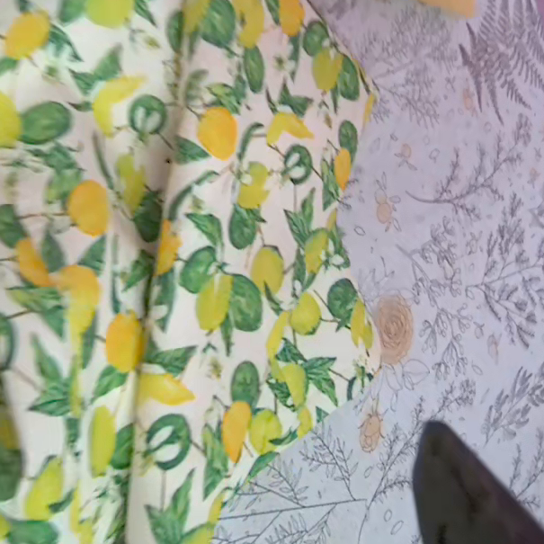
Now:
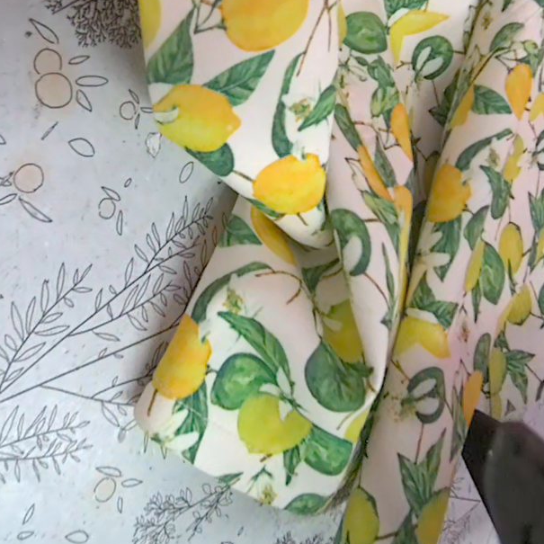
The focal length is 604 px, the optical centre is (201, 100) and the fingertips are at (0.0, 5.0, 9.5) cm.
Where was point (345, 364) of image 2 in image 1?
[10, 453]
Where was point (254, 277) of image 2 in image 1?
out of view
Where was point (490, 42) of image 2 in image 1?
[183, 93]
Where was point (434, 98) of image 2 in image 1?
[166, 149]
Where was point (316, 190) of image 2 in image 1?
out of view
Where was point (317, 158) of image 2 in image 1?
out of view
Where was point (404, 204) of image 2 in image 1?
[84, 279]
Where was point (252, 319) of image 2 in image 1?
out of view
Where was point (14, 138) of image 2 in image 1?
out of view
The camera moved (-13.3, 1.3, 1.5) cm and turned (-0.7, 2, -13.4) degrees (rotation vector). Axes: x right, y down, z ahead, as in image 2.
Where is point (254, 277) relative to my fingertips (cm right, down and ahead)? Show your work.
Match in image 1: out of view, so can't triangulate
Depth ~ 18.7 cm
Right of the camera ~ 1.6 cm
Down from the camera ~ 5.1 cm
From the fingertips = (right, down, depth) - fingertips = (1.6, 5.1, 18.7) - (0.0, 5.0, 9.5) = (1.6, 0.1, 9.2) cm
Between the fingers? no
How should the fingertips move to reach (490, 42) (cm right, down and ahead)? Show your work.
Match in image 1: (183, 93)
Lens distortion: small
Without the rotation = (183, 93) rotated by (0.7, -2, 13.4) degrees = (165, 79)
Disparity in x = 165 - 490 = -325 px
Pixels from centre = 165 - 201 = -36 px
Depth = (focal length * move right - pixels from centre * move ahead) / disparity = (604 * (-13.3) - (-36) * 1.5) / (-325) = (-8033.2 - (-54)) / (-325) = -7979.2 / (-325) = 24.6 cm
Right of the camera ~ 11.8 cm
Down from the camera ~ -2.2 cm
From the fingertips = (right, down, depth) - fingertips = (11.8, -2.2, 24.6) - (0.0, 5.0, 9.5) = (11.8, -7.2, 15.1) cm
Between the fingers? no
